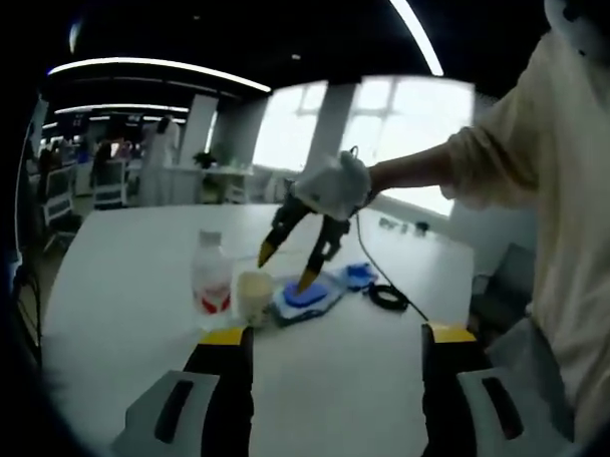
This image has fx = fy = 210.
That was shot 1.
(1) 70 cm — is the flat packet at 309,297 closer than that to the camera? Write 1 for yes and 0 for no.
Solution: 1
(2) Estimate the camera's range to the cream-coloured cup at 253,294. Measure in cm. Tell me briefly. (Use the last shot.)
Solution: Around 30.9 cm.
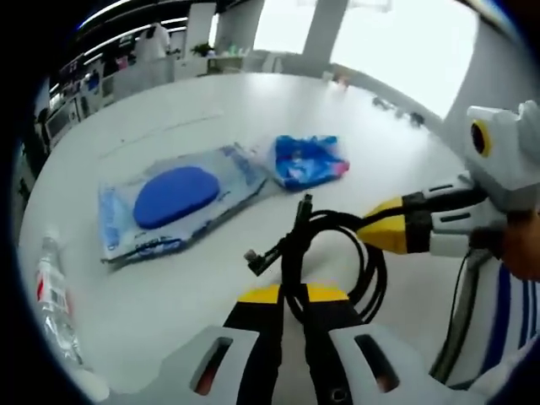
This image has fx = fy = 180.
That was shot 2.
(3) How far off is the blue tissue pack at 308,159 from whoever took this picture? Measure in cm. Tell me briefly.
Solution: About 26.1 cm.
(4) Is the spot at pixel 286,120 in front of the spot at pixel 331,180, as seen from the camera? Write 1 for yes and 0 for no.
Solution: 0
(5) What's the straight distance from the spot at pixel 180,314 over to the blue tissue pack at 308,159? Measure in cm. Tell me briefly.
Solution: Looks like 25.3 cm.
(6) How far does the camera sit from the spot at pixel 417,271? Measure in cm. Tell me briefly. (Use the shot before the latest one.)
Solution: I'd say 72.8 cm.
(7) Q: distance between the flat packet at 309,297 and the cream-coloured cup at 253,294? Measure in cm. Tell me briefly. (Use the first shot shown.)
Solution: The distance is about 16.5 cm.
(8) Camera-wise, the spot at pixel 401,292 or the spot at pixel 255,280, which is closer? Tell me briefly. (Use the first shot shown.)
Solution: That would be the spot at pixel 255,280.
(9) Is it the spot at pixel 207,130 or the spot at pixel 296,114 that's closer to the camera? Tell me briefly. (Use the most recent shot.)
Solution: The nearer one is the spot at pixel 207,130.
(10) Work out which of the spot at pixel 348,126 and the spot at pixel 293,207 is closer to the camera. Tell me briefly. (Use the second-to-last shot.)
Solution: the spot at pixel 293,207
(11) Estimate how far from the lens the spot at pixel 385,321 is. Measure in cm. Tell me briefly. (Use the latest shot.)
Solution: Roughly 13.9 cm.
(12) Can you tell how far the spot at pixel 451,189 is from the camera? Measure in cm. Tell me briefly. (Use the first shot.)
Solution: I'd say 25.7 cm.
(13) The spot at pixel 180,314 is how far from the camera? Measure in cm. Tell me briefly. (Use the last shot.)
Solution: 11.3 cm from the camera.
